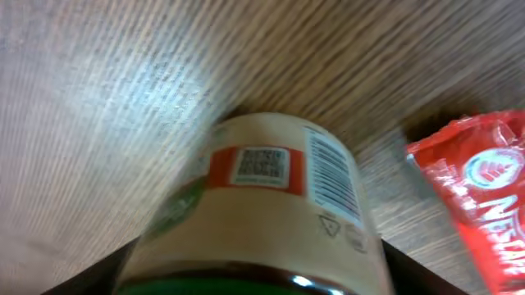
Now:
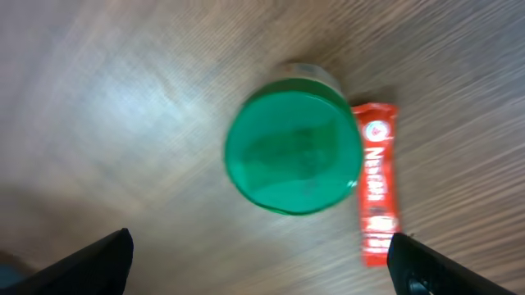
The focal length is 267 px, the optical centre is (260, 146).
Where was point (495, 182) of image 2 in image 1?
out of view
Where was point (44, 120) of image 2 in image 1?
out of view
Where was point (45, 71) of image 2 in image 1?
out of view
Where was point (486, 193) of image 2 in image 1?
out of view
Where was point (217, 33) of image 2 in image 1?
out of view
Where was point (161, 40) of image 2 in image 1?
[33, 39]
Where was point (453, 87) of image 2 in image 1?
out of view
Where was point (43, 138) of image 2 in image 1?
out of view
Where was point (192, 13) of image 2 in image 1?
out of view
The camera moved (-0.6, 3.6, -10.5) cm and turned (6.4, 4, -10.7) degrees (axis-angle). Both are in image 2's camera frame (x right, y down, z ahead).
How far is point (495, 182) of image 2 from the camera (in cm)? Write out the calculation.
In image 1: out of view, so can't triangulate
Estimated depth ≈ 20.1 cm
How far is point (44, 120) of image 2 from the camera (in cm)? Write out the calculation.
In image 1: out of view, so can't triangulate
Estimated depth ≈ 24.9 cm
